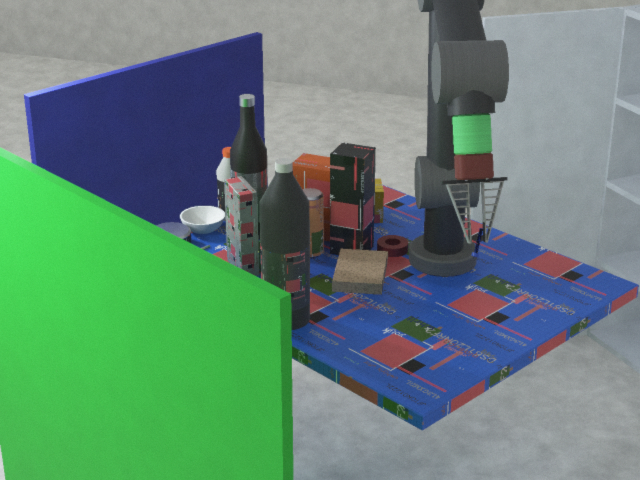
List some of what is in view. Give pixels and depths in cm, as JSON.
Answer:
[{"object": "bowl", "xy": [203, 218], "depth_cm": 254.4}, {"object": "box", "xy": [242, 224], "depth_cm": 227.2}]

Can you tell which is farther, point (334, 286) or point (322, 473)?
point (322, 473)

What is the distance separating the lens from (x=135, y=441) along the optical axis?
1966 millimetres

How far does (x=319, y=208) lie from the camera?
2.357m

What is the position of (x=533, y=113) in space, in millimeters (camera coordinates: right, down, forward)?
(562, -333, 3137)

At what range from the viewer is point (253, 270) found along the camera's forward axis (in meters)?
2.324

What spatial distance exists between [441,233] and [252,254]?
1.211 ft

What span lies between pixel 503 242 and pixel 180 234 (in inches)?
26.14

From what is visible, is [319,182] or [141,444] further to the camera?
[319,182]

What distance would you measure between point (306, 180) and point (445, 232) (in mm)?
313

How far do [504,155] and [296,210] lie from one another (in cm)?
125.3

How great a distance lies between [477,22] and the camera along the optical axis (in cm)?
203.9

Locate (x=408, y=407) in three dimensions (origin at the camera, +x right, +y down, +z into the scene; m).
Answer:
(0.143, 0.271, 1.928)

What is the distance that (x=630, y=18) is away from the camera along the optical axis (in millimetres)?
3083

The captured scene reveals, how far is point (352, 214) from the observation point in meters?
2.359

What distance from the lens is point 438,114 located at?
223.7cm

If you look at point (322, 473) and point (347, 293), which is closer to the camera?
point (347, 293)

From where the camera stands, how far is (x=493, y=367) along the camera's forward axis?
203.5 cm
